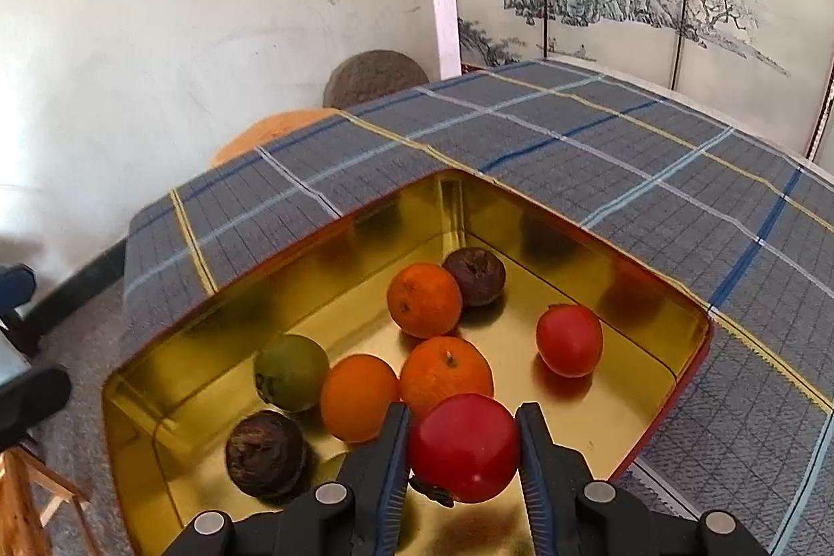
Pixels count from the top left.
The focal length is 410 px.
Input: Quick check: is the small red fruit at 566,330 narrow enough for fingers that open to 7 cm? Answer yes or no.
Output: yes
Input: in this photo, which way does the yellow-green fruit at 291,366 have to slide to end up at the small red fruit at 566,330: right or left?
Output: right
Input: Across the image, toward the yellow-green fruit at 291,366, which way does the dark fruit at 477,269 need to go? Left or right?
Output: left
